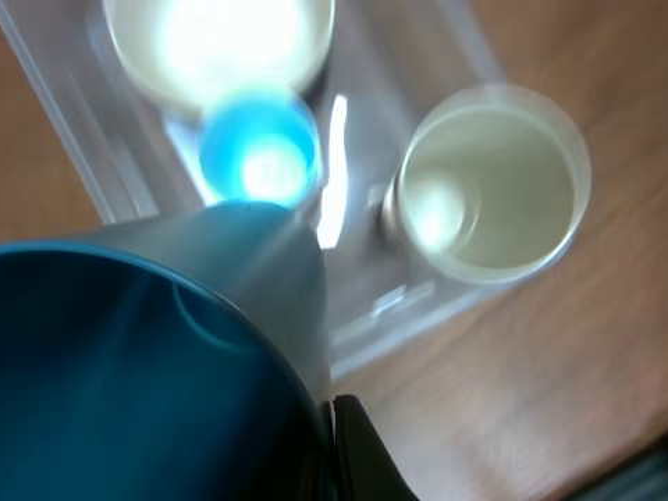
* **camera range to point (352, 208):** 44.3 centimeters
* **estimated depth of point (592, 59):** 45.3 centimeters
* **measured depth of point (613, 241):** 44.6 centimeters
* **viewer distance to point (636, 302):** 44.4 centimeters
